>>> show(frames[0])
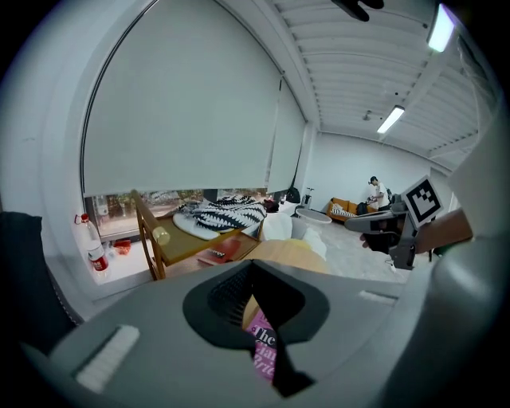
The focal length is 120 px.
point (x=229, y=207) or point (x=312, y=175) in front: Point (x=229, y=207)
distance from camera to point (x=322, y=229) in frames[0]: 2.45 m
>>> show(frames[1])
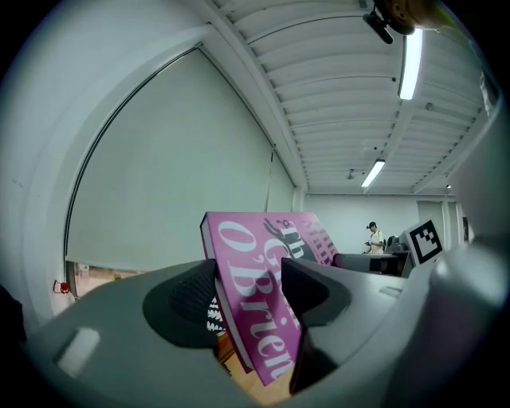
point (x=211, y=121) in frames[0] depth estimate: 0.77 m
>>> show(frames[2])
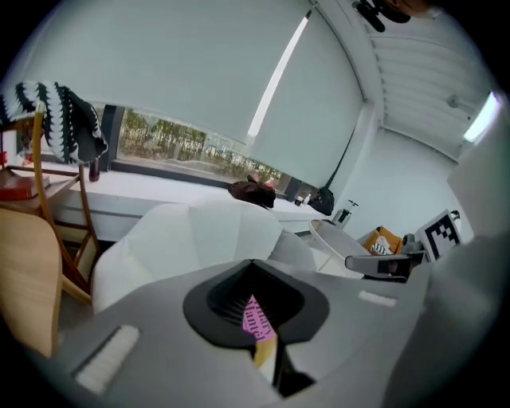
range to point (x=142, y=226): 0.31 m
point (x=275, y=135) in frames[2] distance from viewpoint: 0.84 m
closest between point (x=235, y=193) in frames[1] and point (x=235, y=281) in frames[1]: Point (x=235, y=281) in frames[1]
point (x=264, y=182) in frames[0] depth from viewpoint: 1.68 m
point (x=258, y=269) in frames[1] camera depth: 0.10 m
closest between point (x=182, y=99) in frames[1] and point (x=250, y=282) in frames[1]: Point (x=250, y=282) in frames[1]
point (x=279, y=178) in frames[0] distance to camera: 2.10 m
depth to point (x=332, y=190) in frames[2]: 1.79 m
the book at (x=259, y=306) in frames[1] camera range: 0.08 m
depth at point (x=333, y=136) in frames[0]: 3.17 m
